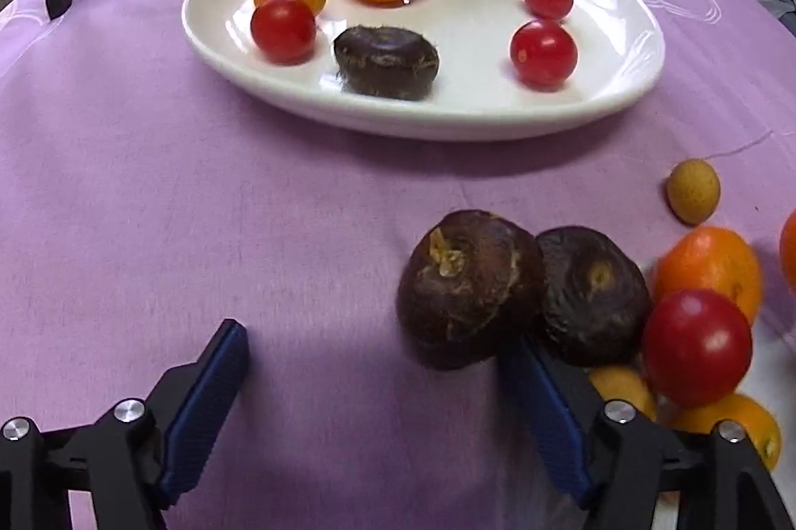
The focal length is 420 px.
When the white plate at x=461, y=109 is moved to the shiny red tomato at x=281, y=25, does it go right or left in the photo? Left
which direction in depth does the shiny red tomato at x=281, y=25 travel to get to the dark brown fruit at x=473, y=280: farther from the camera or closer to it? Closer
Quick check: is the dark brown fruit at x=473, y=280 too wide for fingers that open to 0.7 inches? Write 1 for yes and 0 for no. 1
Which direction, right or left, would a robot push the shiny red tomato at x=281, y=25 to get it to the dark brown fruit at x=473, y=280? Right
